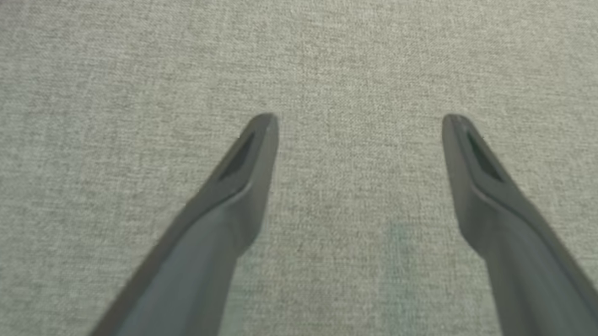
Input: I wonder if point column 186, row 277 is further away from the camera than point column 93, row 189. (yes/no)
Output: no
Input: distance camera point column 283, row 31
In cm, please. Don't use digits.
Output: sixteen centimetres
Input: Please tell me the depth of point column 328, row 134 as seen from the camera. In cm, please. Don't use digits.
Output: fifteen centimetres
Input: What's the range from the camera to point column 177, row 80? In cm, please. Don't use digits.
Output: fifteen centimetres
